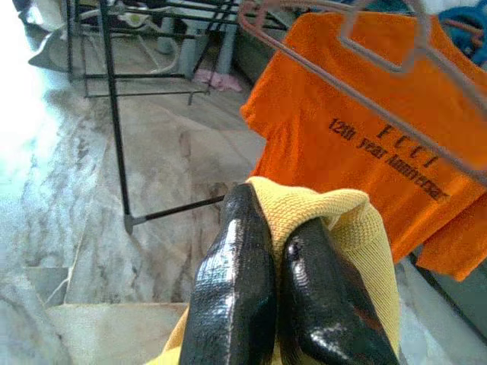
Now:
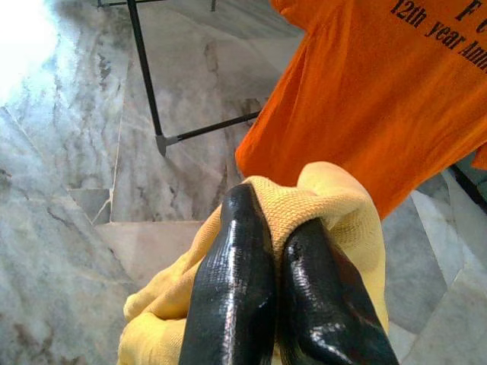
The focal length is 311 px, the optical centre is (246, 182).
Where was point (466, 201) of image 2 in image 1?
[423, 284]
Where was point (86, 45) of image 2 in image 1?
[68, 128]
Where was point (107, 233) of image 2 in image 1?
[58, 317]
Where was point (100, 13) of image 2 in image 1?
[86, 102]
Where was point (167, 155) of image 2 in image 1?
[134, 234]
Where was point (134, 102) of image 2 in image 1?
[107, 182]
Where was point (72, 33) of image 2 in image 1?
[57, 117]
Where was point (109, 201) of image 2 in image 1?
[67, 281]
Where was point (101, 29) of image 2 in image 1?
[85, 115]
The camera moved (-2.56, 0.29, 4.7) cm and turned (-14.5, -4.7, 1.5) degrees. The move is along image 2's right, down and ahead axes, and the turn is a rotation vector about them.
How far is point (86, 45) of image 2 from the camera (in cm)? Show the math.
In image 1: (68, 128)
Lens distortion: small
Without the rotation = (68, 128) rotated by (14.5, 4.7, -1.5) degrees = (86, 50)
Shift in y = 50 - 45 = 5 px, too small to triangulate
Depth: about 102.4 cm
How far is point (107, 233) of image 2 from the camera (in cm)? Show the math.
In image 1: (58, 317)
Lens distortion: small
Without the rotation = (58, 317) rotated by (14.5, 4.7, -1.5) degrees = (105, 231)
Shift in x = 105 - 107 = -2 px, too small to triangulate
Depth: about 74.9 cm
